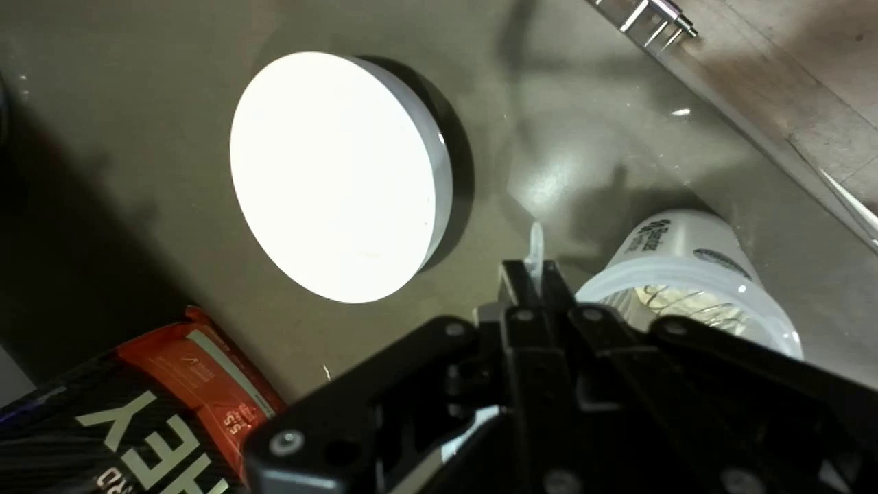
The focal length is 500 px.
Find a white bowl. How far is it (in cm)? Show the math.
Location: (339, 153)
Opposite edges: (249, 83), (426, 260)
Apparent size = √((426 − 249)² + (260 − 83)²) = 250 px
Real size ≈ 16.3 cm
Distance from the camera = focal length × real size ÷ apparent size = 500 × 16.3 ÷ 250 = 32.6 cm
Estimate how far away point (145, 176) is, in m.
0.52
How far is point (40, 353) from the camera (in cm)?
76.8
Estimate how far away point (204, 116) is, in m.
0.45
